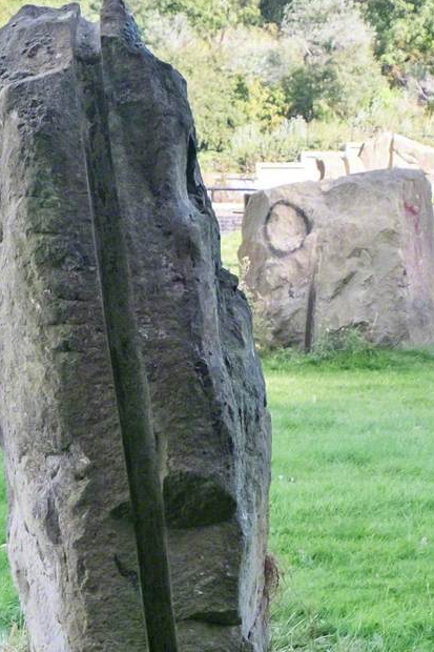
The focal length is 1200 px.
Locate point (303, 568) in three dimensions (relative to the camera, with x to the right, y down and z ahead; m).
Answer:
(0.39, 1.11, 5.44)

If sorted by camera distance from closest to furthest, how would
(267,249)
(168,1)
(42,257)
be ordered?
1. (42,257)
2. (267,249)
3. (168,1)

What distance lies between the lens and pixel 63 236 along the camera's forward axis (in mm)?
2952

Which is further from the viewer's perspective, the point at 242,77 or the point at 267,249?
the point at 242,77

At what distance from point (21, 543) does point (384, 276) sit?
30.7 ft

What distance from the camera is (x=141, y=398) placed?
2.97m

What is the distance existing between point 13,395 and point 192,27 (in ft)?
163

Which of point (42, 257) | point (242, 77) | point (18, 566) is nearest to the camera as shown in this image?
point (42, 257)

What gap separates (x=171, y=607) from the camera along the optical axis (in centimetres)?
304

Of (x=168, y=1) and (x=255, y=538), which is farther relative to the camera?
(x=168, y=1)

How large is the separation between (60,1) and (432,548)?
51265 mm

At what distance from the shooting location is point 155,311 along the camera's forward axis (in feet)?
9.69

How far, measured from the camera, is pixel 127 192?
3005 millimetres

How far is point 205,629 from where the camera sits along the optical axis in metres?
3.08

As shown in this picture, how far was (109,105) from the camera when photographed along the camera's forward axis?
304 cm

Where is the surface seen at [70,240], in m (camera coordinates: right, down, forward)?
(-0.36, -0.21, 2.95)

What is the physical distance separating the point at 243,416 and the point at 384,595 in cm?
200

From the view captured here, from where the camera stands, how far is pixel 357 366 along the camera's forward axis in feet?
40.2

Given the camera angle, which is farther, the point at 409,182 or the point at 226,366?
the point at 409,182

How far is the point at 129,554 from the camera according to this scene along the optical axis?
2.99 metres

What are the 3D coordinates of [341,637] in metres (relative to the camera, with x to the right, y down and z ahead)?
(0.46, 1.17, 4.45)

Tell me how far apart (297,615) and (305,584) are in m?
0.46

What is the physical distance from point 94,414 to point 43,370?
18 centimetres
